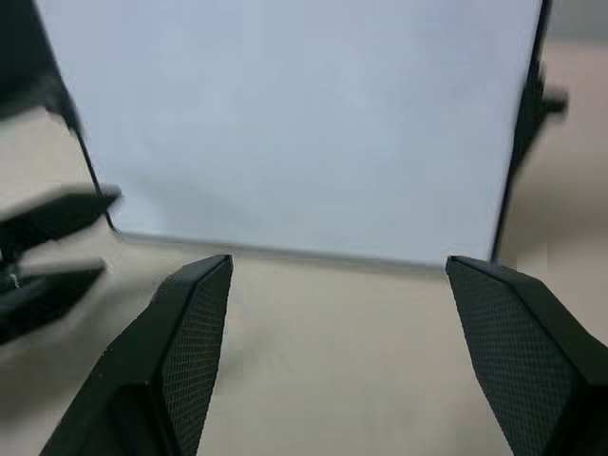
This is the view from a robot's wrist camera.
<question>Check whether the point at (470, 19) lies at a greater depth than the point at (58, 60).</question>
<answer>No.</answer>
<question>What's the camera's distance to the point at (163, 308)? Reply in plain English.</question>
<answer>About 0.069 metres.</answer>
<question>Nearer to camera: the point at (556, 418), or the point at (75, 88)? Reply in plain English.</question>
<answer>The point at (556, 418), it seems.</answer>
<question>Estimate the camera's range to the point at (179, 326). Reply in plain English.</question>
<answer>Its depth is about 0.065 metres.</answer>
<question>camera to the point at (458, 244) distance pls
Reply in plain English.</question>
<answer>The point at (458, 244) sits about 0.240 metres away.</answer>
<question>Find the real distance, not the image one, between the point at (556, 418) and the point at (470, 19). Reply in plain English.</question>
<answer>About 0.191 metres.</answer>
